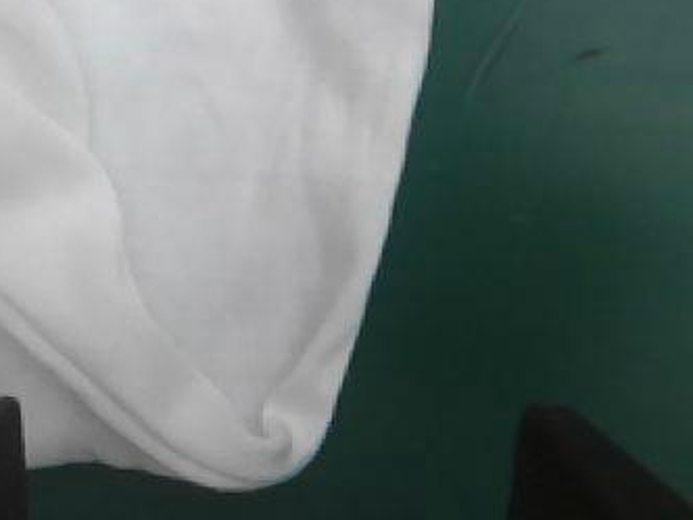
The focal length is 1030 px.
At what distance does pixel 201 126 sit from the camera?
0.149 metres

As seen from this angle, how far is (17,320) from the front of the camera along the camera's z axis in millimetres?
158

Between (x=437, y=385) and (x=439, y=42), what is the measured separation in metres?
0.053

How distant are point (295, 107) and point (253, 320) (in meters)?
0.034

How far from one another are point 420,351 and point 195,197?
0.042m

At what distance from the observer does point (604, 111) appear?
0.151 metres

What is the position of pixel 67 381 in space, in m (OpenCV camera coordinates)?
(-0.044, 0.019, 0.161)

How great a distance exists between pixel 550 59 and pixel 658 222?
29 millimetres

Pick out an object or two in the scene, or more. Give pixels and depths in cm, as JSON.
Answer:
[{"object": "T-shirt", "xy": [113, 24], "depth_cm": 14.6}]

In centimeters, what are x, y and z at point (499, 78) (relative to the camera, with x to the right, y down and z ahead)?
(2.2, -2.6, 15.1)

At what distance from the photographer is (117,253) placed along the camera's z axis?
0.156m

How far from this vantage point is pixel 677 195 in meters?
0.154

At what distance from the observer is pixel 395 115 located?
0.147 m

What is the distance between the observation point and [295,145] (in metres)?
0.150

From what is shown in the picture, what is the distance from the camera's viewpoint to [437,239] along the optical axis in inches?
6.19
